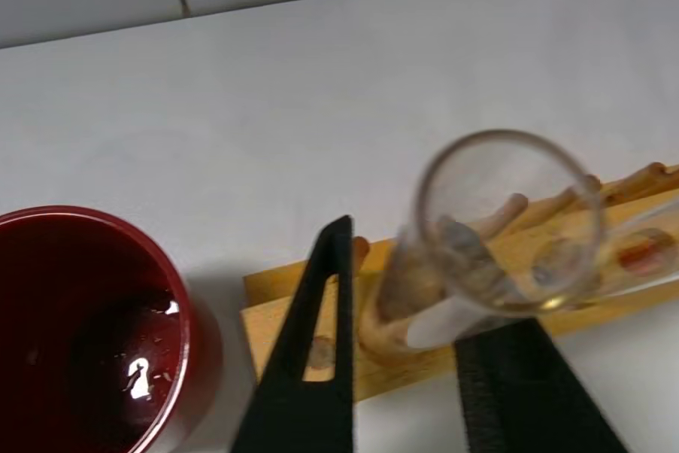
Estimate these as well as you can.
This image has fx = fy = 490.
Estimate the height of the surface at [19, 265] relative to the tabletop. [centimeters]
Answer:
Roughly 7.6 centimetres
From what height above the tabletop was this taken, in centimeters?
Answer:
Roughly 23.3 centimetres
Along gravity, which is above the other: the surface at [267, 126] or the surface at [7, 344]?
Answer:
The surface at [7, 344]
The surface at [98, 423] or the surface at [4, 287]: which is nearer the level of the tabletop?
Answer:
The surface at [98, 423]
